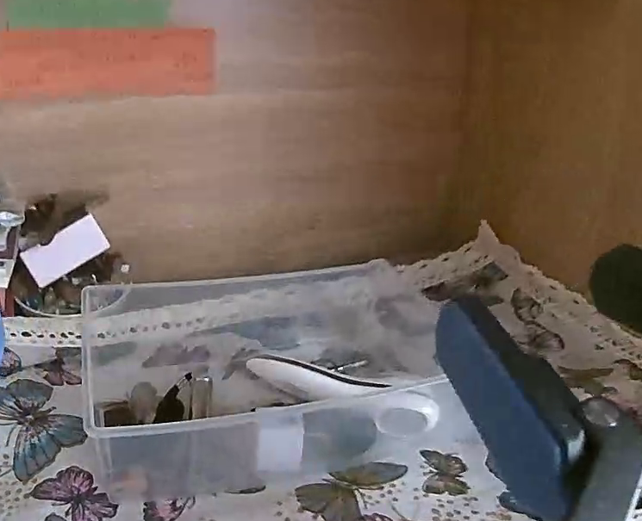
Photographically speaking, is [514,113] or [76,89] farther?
[514,113]

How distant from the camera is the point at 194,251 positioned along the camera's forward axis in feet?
1.744

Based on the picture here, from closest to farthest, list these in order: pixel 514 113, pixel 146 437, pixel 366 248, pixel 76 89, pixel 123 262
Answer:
pixel 146 437
pixel 76 89
pixel 123 262
pixel 514 113
pixel 366 248

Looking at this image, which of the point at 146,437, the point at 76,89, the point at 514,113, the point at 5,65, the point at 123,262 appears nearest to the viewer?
the point at 146,437

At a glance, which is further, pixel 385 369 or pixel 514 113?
pixel 514 113

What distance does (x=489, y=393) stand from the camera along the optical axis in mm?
96

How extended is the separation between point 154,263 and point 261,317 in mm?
124

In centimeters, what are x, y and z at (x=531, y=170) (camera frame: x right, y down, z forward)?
(23.0, -8.7, 53.6)

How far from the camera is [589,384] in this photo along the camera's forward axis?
413 millimetres

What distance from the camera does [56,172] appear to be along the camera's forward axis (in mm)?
431

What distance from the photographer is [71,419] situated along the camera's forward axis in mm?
334

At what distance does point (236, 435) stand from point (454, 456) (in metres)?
0.167

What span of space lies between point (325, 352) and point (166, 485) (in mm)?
198

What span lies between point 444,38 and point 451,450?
0.440 meters

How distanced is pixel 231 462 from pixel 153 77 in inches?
13.05

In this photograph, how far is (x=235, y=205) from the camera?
532 millimetres

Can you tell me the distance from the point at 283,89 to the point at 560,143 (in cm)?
29.0

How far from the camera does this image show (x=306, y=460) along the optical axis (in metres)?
0.323

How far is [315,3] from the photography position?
1.560ft

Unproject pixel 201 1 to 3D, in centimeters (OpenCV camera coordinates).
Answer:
(-10.3, -23.1, 42.3)

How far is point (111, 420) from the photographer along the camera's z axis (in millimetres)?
342

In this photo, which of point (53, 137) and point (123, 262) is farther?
point (123, 262)

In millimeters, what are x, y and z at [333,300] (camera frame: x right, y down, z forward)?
(14, 40, 534)
